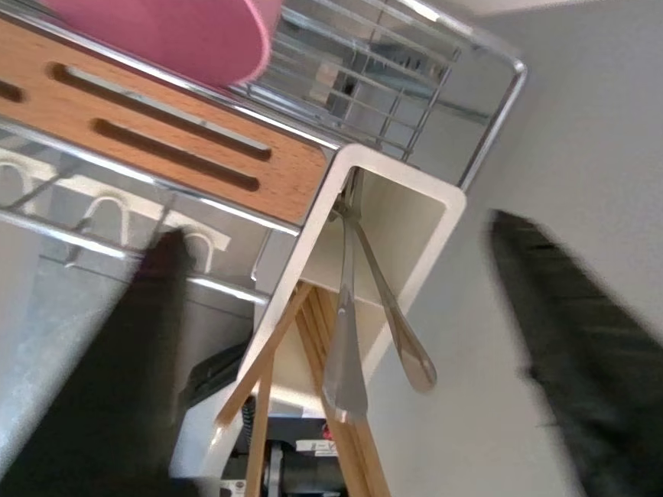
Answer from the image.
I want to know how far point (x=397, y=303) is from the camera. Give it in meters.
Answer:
0.294 m
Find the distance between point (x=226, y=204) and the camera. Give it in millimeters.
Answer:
275 mm
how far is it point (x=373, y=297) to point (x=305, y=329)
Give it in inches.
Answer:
1.9 in
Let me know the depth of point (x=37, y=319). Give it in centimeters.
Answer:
86.9 cm
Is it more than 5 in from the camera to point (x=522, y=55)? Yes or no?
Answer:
Yes
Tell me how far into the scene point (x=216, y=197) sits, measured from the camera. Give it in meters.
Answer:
0.273 m
